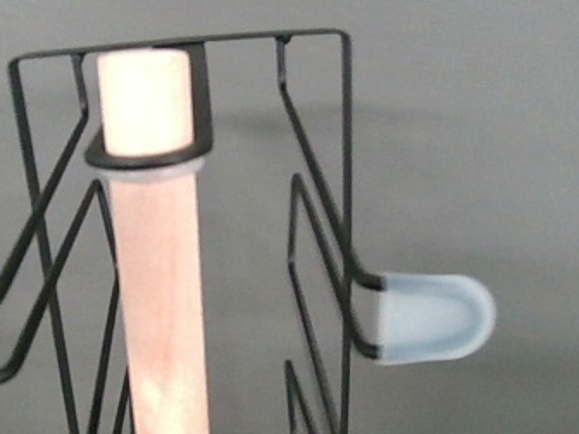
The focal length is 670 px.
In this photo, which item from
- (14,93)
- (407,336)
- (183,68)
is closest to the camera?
(183,68)

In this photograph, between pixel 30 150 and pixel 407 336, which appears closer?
pixel 407 336

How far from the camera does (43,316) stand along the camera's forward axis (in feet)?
1.363

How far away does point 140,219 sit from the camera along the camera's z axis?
0.330ft

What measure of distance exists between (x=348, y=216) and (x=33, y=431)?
255mm

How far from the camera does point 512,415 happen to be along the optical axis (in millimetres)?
463

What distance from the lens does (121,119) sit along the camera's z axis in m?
0.097

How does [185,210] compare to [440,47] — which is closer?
[185,210]

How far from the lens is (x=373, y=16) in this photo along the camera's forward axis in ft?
1.312

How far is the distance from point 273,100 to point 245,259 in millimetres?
99

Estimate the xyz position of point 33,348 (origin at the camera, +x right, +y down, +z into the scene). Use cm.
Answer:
(-16.7, 8.6, 41.9)

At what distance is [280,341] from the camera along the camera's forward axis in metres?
0.437

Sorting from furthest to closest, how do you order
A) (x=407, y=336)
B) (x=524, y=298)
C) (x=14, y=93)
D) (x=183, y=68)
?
(x=524, y=298) > (x=14, y=93) > (x=407, y=336) > (x=183, y=68)

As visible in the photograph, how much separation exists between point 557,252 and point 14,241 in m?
0.344

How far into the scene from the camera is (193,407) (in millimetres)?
113

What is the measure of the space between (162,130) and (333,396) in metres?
0.381

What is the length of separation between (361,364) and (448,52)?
203 mm

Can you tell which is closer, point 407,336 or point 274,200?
point 407,336

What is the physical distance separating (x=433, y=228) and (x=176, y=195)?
1.137ft

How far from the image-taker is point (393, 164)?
419 mm

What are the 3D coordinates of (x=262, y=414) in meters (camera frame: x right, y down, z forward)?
(-0.018, 0.134, 0.446)

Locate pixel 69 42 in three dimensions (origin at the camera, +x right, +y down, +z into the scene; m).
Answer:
(-0.127, -0.101, 0.383)

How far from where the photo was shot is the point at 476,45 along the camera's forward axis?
1.344 feet
